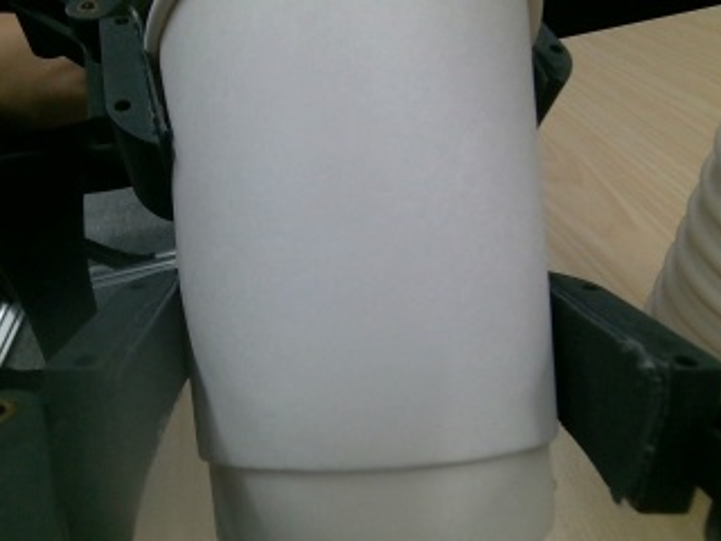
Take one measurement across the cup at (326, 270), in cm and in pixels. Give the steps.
Actual size ≈ 5.9 cm
Edges: (181, 277), (544, 262)
Size in pixels = √((544 - 181)² + (277 - 262)²) = 363 px
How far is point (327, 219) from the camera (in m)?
0.067
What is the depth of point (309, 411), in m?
0.068
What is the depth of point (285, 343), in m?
0.069
